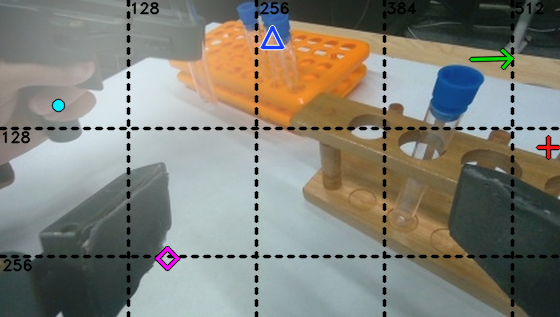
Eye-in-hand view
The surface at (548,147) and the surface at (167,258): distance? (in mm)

317

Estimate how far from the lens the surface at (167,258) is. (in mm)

225

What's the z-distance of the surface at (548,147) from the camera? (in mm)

230

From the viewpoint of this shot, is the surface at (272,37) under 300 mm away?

Yes.

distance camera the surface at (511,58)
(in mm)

354

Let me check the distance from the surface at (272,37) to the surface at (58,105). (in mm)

164

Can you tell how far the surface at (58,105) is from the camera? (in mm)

197

